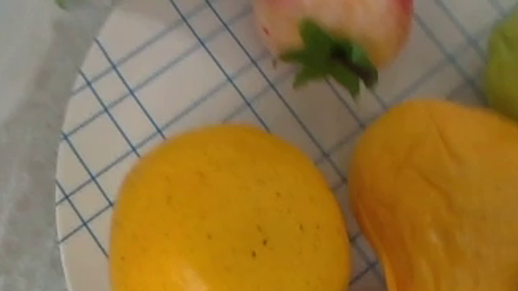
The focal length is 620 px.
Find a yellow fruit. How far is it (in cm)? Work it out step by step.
Location: (228, 245)
Opposite edges: (109, 270), (341, 217)
Span in pixels = sqrt((341 - 109)**2 + (270 - 217)**2) = 238 px
Real span ~ 7.2 cm
Distance from the camera = focal length * real span / span in pixels = 620 * 7.2 / 238 = 18.8 cm
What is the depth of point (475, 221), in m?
0.179
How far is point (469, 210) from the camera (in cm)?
17.9
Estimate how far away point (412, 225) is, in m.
0.186
